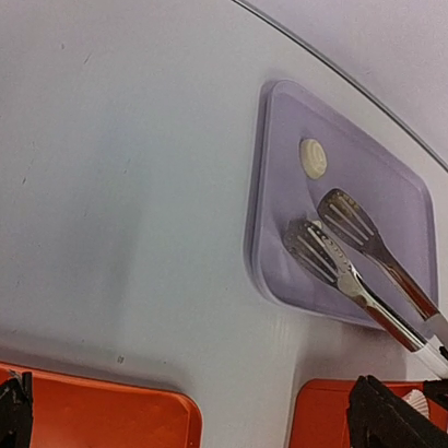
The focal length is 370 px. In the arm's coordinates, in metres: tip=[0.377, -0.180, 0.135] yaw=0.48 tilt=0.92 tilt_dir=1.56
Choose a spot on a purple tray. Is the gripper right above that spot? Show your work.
Purple tray: at (393, 196)
Where the gripper would land: (73, 367)
Offset right in the image ≈ 0.358 m
Offset up in the image ≈ 0.178 m
Image right, in the arm's axes = (cos(yaw), sin(yaw)) = (cos(0.48), sin(0.48)) = (0.887, 0.462)
Image up, in the arm's axes = (-sin(yaw), cos(yaw)) = (-0.462, 0.887)
Move = offset right * image right + offset up * image up = 0.358 * (0.887, 0.462) + 0.178 * (-0.462, 0.887) = (0.235, 0.323) m
Goal = tip + move = (0.377, -0.180) + (0.235, 0.323) = (0.612, 0.143) m
Distance to move = sqrt(0.235^2 + 0.323^2) = 0.399 m
Lined up (within 0.02 m)? 0.399 >= 0.02, so no
